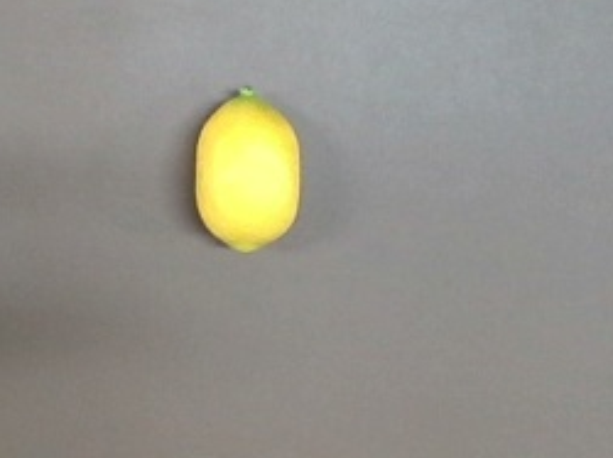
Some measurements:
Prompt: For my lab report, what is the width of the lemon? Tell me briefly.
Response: Maybe 57 millimetres.

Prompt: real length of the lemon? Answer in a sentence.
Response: I'd put the lemon at 92 millimetres.

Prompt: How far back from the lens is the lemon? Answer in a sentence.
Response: I'd say 514 millimetres.

